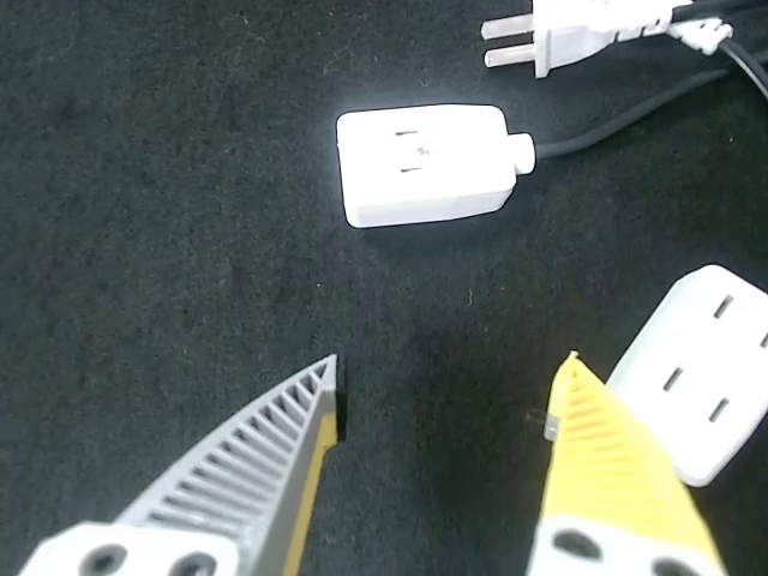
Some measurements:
To push the triple socket at (702, 373) aside, should the gripper travel along the left or right part of the frame? Format: JSON
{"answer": "right"}
Listing the triple socket at (702, 373) and the single socket at (420, 165) by position from left to right, someone accidentally reversed the order. Which ended up last, the triple socket at (702, 373) or the single socket at (420, 165)? Format: JSON
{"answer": "the single socket"}
